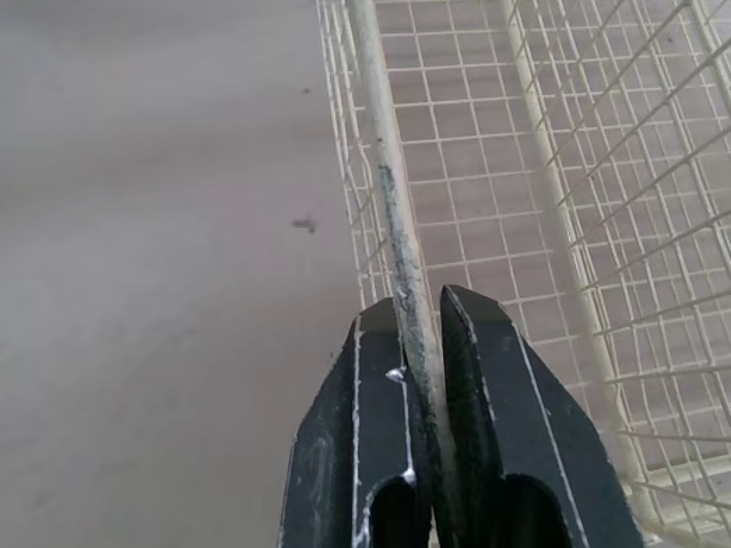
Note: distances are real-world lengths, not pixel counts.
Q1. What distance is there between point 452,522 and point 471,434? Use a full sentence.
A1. In the real scene, point 452,522 and point 471,434 are separated by 1.2 centimetres, point to point.

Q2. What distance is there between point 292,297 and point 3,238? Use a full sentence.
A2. In the real scene, point 292,297 and point 3,238 are separated by 9.3 centimetres, point to point.

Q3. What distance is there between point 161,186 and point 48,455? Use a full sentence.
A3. In the real scene, point 161,186 and point 48,455 are separated by 8.8 centimetres, point to point.

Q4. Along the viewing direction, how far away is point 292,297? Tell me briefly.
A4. Point 292,297 sits 18.0 centimetres from the camera.

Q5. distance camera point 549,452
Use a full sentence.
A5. Relative to the camera, point 549,452 sits at a depth of 6.1 centimetres.

